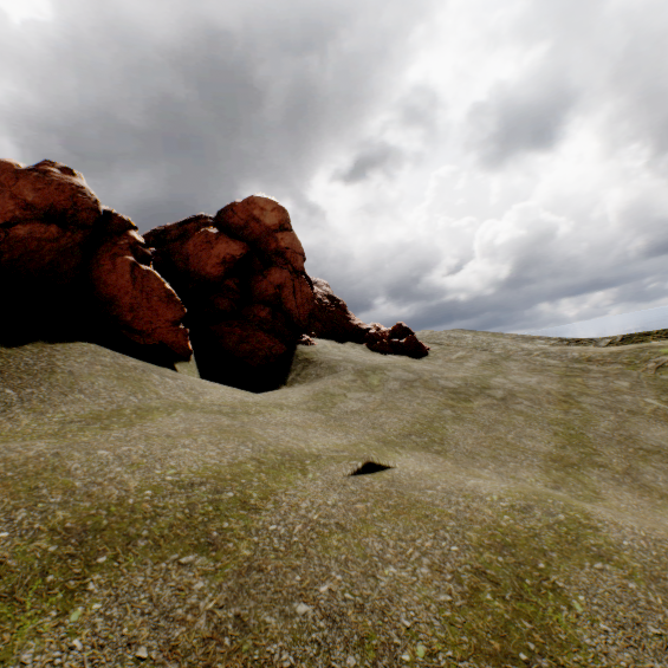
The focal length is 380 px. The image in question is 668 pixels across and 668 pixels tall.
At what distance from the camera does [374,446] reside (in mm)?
8161

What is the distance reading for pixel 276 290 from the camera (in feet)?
61.9

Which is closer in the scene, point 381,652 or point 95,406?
point 381,652

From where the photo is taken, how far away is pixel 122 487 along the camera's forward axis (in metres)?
4.33

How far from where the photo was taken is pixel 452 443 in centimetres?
950

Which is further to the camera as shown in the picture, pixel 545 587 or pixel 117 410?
pixel 117 410

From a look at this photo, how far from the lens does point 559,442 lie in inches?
421

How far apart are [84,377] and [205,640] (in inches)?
254

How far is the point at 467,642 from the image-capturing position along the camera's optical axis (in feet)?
10.8

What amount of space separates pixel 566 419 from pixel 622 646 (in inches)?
403

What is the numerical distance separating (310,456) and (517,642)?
11.3 feet

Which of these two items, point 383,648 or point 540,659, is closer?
point 383,648

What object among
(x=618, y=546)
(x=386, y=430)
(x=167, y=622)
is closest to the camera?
(x=167, y=622)

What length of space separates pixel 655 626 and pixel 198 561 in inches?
170

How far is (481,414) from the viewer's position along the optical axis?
1215cm

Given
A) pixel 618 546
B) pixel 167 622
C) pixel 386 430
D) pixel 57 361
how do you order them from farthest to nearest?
pixel 386 430 → pixel 57 361 → pixel 618 546 → pixel 167 622

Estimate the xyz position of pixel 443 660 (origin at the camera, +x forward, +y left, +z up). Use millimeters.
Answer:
(3116, -867, -2572)

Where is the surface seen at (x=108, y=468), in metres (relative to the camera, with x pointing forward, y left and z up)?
(4.61, 2.73, -1.62)

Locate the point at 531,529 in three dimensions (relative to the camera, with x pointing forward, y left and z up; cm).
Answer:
(497, -251, -248)

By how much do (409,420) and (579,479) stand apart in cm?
405

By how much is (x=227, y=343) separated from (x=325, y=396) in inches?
218

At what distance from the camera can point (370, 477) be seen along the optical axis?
6.00 meters

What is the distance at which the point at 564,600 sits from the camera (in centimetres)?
388
